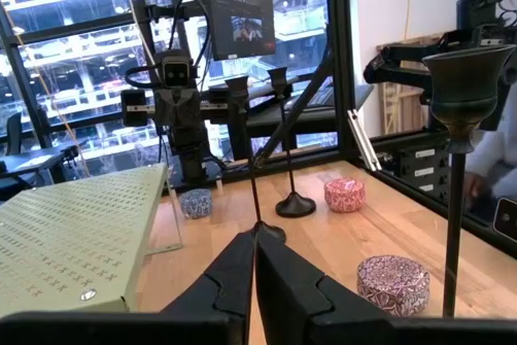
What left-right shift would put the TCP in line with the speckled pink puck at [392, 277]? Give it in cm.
15.3 cm right
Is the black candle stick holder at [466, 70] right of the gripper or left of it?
right
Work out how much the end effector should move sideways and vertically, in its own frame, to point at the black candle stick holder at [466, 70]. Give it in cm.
9.2 cm right / 5.5 cm up
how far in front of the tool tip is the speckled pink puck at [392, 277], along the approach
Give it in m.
0.170 m
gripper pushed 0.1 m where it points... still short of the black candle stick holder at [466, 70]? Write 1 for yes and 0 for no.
0
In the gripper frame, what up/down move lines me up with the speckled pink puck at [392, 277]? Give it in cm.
13.1 cm down
